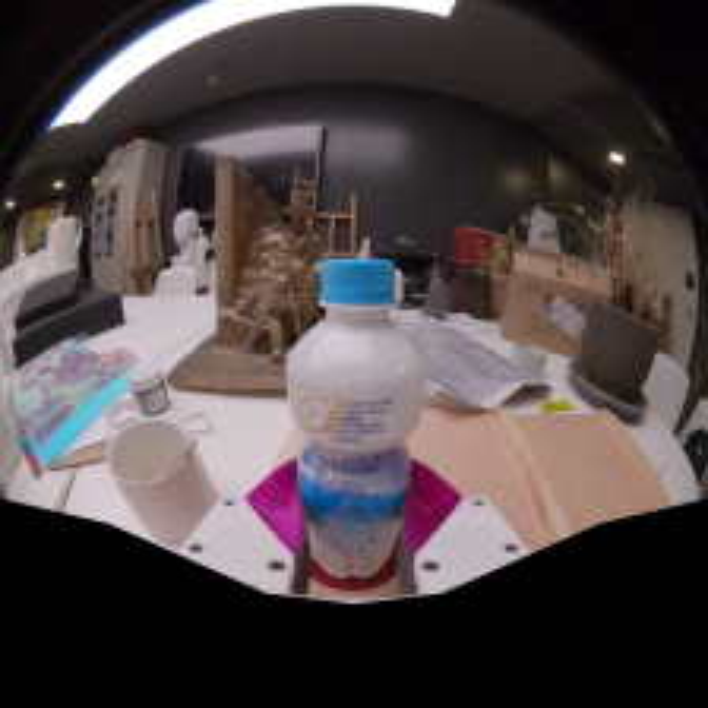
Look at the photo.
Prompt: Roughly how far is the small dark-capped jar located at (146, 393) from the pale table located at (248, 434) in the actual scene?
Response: ~0.16 m

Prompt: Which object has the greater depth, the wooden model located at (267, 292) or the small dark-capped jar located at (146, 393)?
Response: the wooden model

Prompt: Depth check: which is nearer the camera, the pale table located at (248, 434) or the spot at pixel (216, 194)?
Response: the pale table located at (248, 434)

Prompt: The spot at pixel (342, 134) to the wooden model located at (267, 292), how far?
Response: ~2.36 m

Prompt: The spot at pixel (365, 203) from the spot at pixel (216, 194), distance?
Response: ~2.03 m

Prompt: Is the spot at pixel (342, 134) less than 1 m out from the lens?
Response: no

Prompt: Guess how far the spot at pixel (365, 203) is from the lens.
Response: ~2.13 m

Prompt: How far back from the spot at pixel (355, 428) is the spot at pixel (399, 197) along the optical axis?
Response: ~2.00 m

